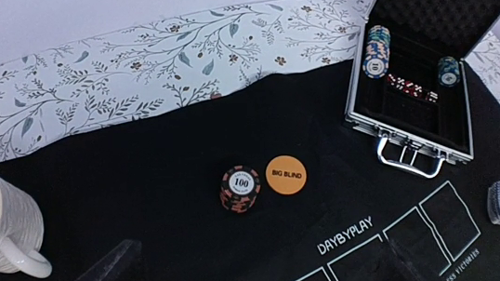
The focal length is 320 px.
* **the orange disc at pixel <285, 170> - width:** 4.9 cm.
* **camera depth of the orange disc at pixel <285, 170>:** 36.8 cm.
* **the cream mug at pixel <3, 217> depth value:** 21.1 cm.
